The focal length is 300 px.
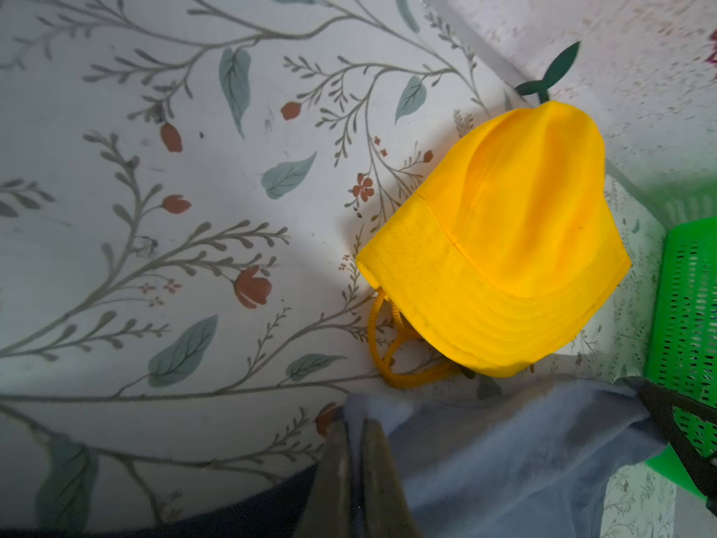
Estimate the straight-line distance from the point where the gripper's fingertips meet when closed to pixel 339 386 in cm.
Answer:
5.3

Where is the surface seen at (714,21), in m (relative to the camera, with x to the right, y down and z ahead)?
(0.237, -0.154, 0.193)

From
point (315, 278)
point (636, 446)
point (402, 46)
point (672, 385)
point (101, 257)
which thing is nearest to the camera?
point (101, 257)

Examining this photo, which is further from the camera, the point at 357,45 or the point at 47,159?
the point at 357,45

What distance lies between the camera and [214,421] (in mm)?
122

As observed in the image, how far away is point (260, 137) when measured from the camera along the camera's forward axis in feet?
0.419

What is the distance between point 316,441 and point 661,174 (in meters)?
0.471

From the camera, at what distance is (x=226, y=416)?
0.407 ft

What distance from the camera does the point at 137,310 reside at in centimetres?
11.0

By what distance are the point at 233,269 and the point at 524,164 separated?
0.591ft

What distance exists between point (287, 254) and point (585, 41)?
271mm

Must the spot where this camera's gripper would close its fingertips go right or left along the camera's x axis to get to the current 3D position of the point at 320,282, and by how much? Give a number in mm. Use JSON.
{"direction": "left", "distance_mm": 21}

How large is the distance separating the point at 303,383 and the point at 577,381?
23.0cm

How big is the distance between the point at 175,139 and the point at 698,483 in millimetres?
424

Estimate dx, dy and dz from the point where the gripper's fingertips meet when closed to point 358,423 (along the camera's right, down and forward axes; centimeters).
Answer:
(-0.2, 1.1, 3.2)

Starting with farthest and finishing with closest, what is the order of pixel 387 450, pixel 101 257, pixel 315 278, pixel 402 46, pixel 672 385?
pixel 672 385
pixel 402 46
pixel 315 278
pixel 101 257
pixel 387 450

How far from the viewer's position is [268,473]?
5.22 inches

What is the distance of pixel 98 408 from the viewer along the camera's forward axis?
0.105 metres

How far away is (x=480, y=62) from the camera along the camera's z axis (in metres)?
0.197

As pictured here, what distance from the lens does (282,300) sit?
13.4 centimetres

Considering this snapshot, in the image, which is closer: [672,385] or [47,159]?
[47,159]

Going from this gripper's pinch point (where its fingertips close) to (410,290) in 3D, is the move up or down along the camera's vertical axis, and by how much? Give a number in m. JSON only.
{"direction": "up", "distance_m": 0.040}

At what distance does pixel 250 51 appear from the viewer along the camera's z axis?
125 mm

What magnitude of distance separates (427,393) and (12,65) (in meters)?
0.213

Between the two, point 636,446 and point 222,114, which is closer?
point 222,114

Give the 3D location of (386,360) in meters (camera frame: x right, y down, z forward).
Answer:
(0.015, 0.046, 0.160)

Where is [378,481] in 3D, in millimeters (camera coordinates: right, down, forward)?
(5, 45, 68)
